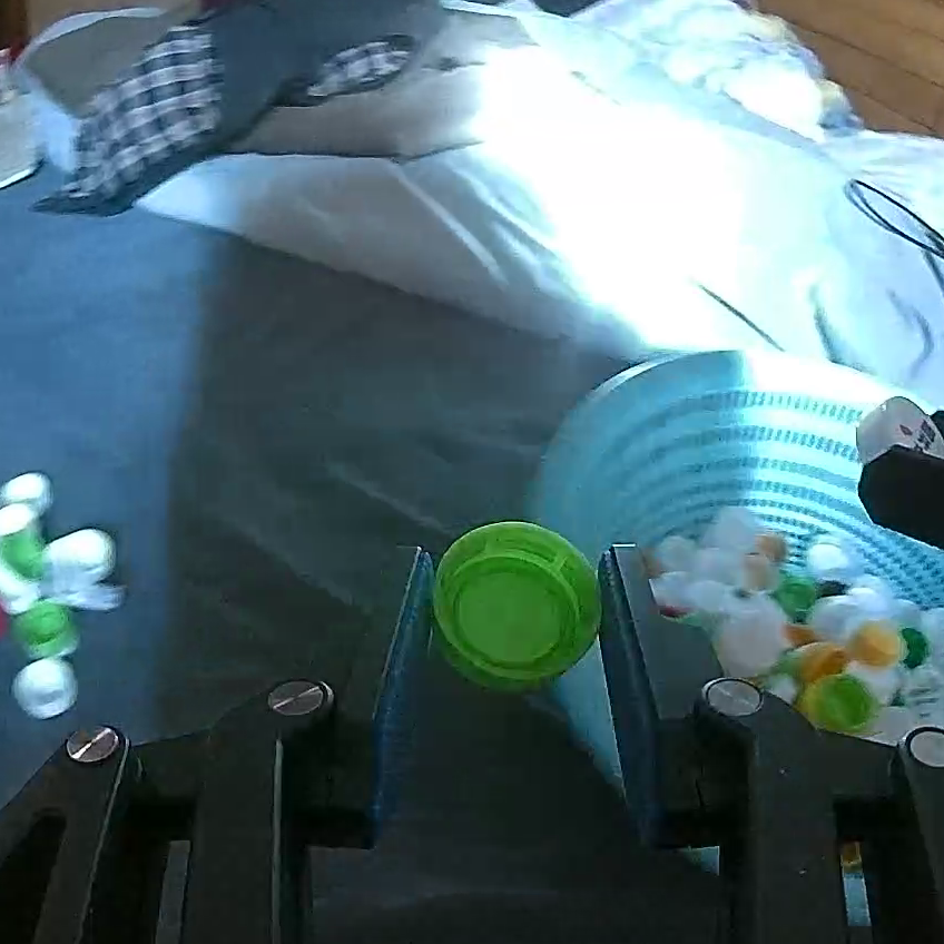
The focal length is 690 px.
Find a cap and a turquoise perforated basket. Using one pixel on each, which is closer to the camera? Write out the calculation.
Cap: at (514, 600), depth: about 11.5 cm
Turquoise perforated basket: at (675, 440), depth: about 41.1 cm
Depths: 11.5 < 41.1
Closer: cap
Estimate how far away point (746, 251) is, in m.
0.585
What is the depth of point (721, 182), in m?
0.699
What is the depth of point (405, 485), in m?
0.441
